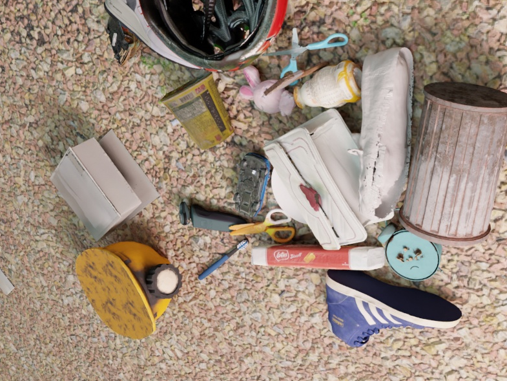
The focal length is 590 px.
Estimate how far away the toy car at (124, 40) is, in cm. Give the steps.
Edges: (109, 17), (135, 57)
True size across the line of sight: about 8.6 cm
Apparent size = sqrt((135 - 109)^2 + (57 - 17)^2) = 48 px
Distance = focal length * true size / apparent size = 590 * 8.6 / 48 = 105.7 cm
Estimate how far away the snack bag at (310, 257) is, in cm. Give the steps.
Edges: (251, 255), (385, 259)
True size across the line of sight: about 23.0 cm
Apparent size = sqrt((385 - 251)^2 + (259 - 255)^2) = 134 px
Distance = focal length * true size / apparent size = 590 * 23.0 / 134 = 101.3 cm
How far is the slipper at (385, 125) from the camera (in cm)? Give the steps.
Edges: (389, 48), (378, 222)
True size across the line of sight: about 24.9 cm
Apparent size = sqrt((389 - 378)^2 + (222 - 48)^2) = 174 px
Distance = focal length * true size / apparent size = 590 * 24.9 / 174 = 84.4 cm
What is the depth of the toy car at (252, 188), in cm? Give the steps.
Edges: (258, 153), (246, 215)
True size across the line of sight: about 11.1 cm
Apparent size = sqrt((258 - 246)^2 + (215 - 153)^2) = 63 px
Distance = focal length * true size / apparent size = 590 * 11.1 / 63 = 104.0 cm
